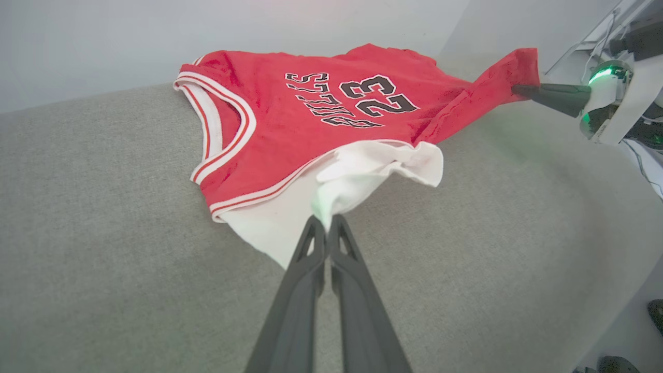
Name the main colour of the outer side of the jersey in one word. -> Red
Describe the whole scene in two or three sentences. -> A sports jersey with printed lettering and a number lies partly folded over on a plain grey surface. A gripper in the foreground pinches its turned-up edge, showing the white inside, while another robot gripper on the right holds a different part of it.
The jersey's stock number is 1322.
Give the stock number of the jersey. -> Stock number 1322
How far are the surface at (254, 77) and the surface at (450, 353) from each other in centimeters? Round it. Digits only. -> 39
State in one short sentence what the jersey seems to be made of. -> It seems to be made of a soft, thin fabric.
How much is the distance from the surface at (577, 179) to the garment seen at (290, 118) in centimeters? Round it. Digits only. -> 43
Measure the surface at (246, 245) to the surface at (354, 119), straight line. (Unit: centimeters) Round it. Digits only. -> 21
